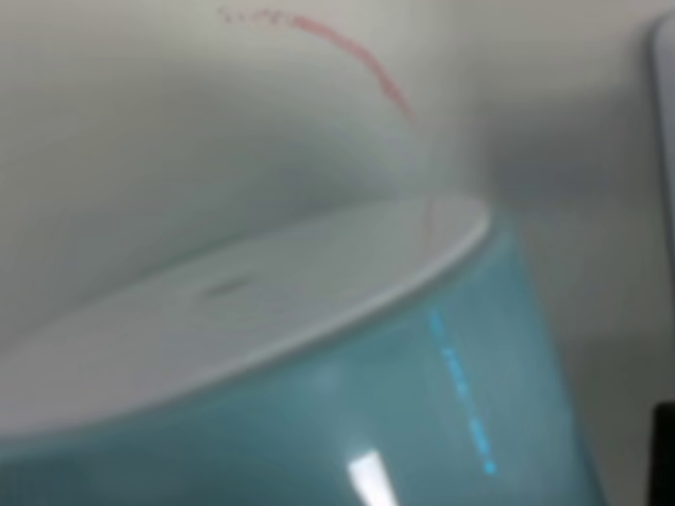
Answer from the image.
(1) From this vantage point, how far off is the surface at column 574, row 253? Report lengths in centimetres.
Solution: 13.9
(2) From where this photo was taken, how far away is the surface at column 280, row 102? Report lengths in centimetres.
Solution: 13.2
(3) Does the surface at column 589, row 140 sit beyond the 20 cm mark from the camera? Write 1 for yes and 0 for no.
Solution: 0
(4) How far does the surface at column 583, row 274 lie from the point of view of this shot? Report lengths in centimetres.
Solution: 13.9
(5) So how far away from us is the surface at column 247, row 67 in this picture? Report lengths in centimetres.
Solution: 13.1
